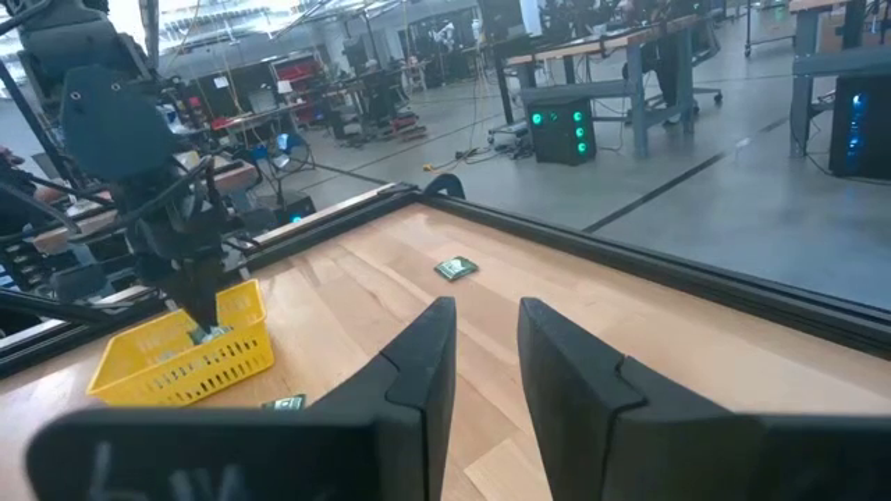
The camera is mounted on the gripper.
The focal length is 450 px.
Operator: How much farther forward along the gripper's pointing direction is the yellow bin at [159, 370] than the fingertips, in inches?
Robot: around 9 in
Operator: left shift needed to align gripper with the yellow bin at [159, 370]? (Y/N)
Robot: Y
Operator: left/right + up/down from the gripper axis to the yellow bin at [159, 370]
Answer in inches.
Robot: left: 10 in, down: 7 in
